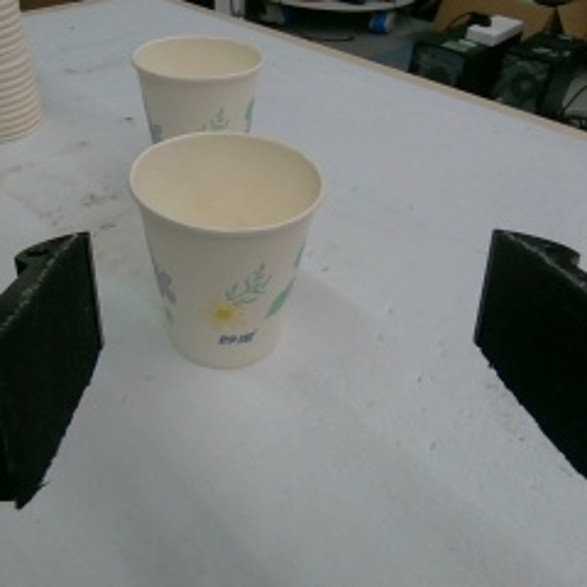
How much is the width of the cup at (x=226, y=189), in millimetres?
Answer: 59 mm
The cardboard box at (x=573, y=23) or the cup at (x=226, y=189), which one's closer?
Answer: The cup
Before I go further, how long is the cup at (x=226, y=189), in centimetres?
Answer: 9.6 cm
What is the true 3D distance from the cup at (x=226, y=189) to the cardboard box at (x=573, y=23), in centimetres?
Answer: 258.7 cm
